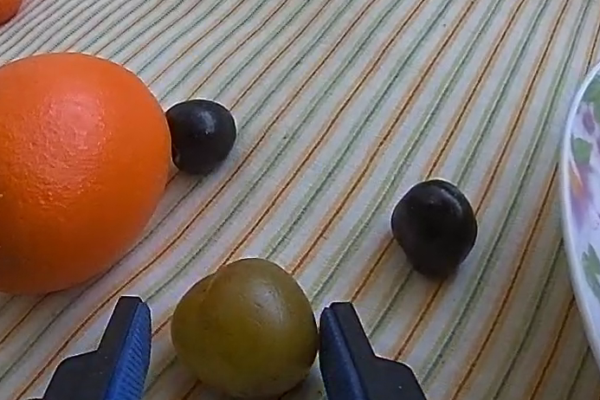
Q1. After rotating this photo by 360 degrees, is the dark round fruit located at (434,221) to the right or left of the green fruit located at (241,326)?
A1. Right

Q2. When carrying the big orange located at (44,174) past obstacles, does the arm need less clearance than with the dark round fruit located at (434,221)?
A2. No

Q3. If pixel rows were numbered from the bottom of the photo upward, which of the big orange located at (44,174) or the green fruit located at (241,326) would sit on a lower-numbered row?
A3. The green fruit

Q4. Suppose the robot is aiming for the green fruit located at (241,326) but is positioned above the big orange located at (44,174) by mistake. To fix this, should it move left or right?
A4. Right

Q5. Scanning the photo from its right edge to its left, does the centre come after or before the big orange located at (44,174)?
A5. Before

